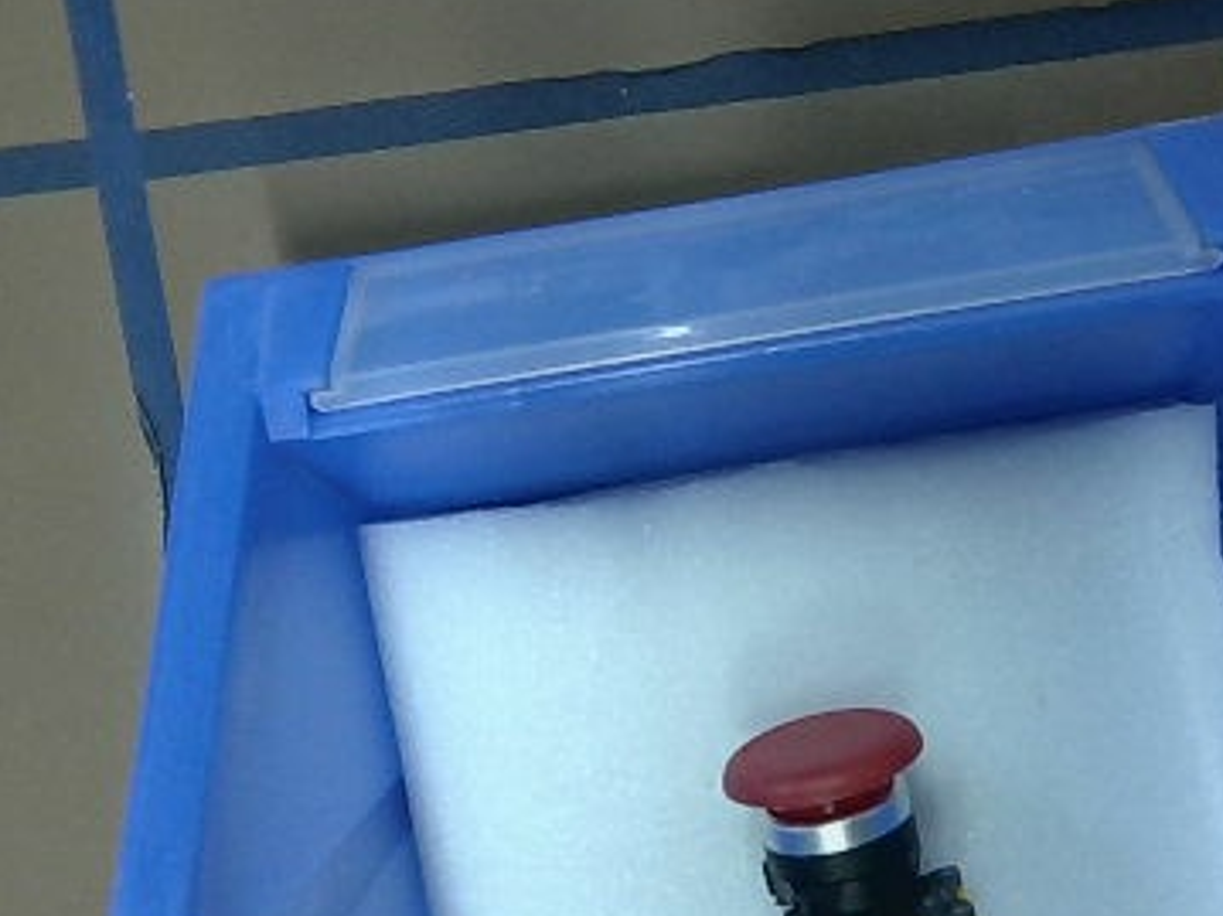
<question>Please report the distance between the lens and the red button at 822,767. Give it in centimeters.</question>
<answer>It's roughly 28.4 centimeters from the lens.</answer>
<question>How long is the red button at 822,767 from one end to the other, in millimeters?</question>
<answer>close to 37 millimeters</answer>
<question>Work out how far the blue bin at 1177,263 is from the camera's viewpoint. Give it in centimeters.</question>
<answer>26.7 centimeters.</answer>
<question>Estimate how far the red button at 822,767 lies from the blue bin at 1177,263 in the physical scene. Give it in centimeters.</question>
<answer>Roughly 10.7 centimeters in a straight line.</answer>
